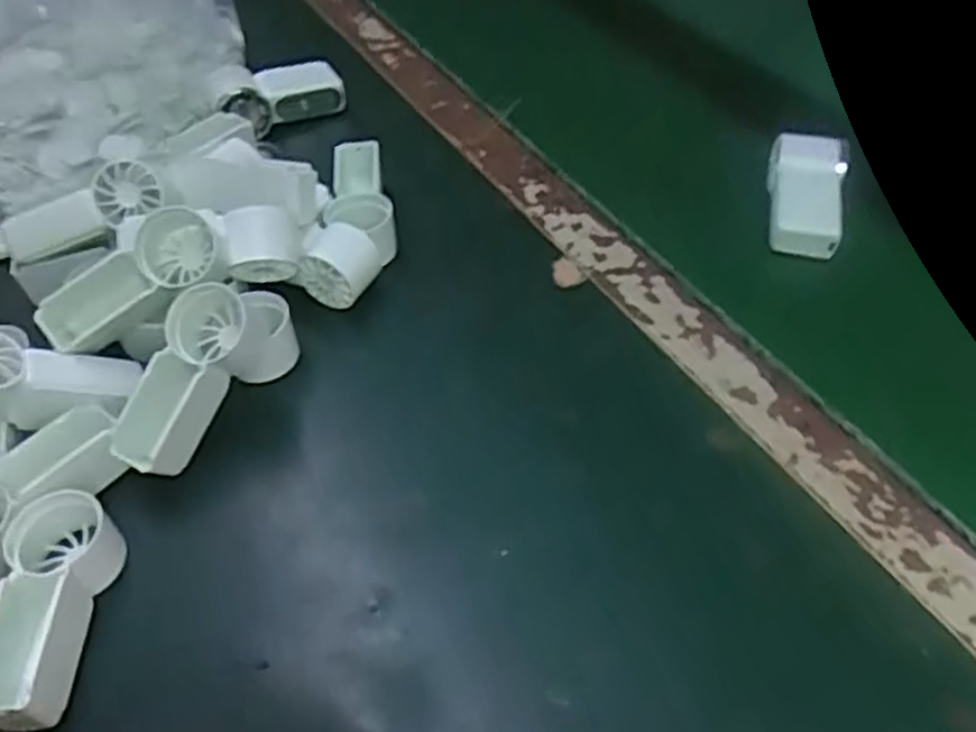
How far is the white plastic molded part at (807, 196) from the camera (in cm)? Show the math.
Edge pixels: (811, 135), (800, 257)
Physical span ≈ 7.9 cm
Apparent span = √((811 - 800)² + (257 - 135)²) = 122 px
Focal length ≈ 800 px
Depth = focal length · physical span / apparent span = 800 · 7.9 / 122 = 51.8 cm
